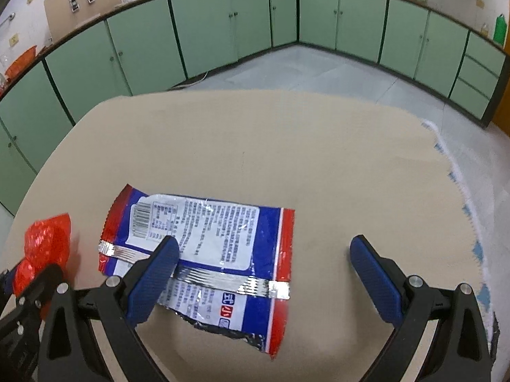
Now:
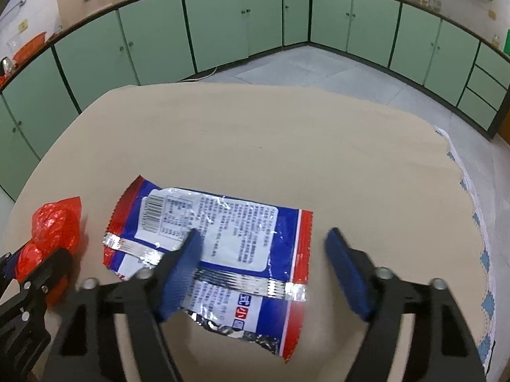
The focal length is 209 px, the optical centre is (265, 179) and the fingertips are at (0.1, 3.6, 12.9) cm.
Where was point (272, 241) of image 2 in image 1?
[254, 240]
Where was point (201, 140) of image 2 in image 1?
[187, 146]
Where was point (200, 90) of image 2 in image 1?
[188, 98]
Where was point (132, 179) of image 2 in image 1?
[121, 188]
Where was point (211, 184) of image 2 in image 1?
[197, 188]
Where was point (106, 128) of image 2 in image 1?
[98, 140]
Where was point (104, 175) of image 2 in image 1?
[96, 186]
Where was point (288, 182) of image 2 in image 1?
[270, 182]
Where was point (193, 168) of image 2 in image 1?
[180, 174]
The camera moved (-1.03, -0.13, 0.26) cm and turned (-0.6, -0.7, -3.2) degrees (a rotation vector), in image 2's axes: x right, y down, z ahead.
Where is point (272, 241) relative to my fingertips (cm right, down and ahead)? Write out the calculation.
Same point in image 1: (254, 240)
Lens distortion: small
Without the rotation = (254, 240) rotated by (0.6, 0.7, 3.2) degrees = (253, 237)
Disparity in x = 253 - 272 = -19 px
Pixels from centre = 253 - 265 = -12 px
Depth = (focal length · move right - pixels from centre · move ahead) / disparity = (209 · (-1.03) - (-12) · 0.26) / (-19) = (-215.27 - (-3.12)) / (-19) = -212.15 / (-19) = 11.2 cm
Right of the camera = (x - centre x) · depth / focal length = (272 - 265) · 11.2 / 209 = 0.4 cm
Down from the camera = (y - centre y) · depth / focal length = (241 - 179) · 11.2 / 209 = 3.3 cm
From the fingertips = (right, down, depth) - fingertips = (0.4, 3.3, 11.2) - (0.1, 3.6, 12.9) = (0.3, -0.3, -1.7) cm
Would the fingertips close on that exact spot? yes
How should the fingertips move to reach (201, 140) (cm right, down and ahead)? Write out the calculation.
Same point in image 1: (187, 146)
Lens distortion: too large to triangulate
Depth ≈ 17.2 cm
Right of the camera ≈ -5.5 cm
Down from the camera ≈ -3.4 cm
From the fingertips = (right, down, depth) - fingertips = (-5.5, -3.4, 17.2) - (0.1, 3.6, 12.9) = (-5.6, -7.0, 4.3) cm
Would the fingertips close on that exact spot? no
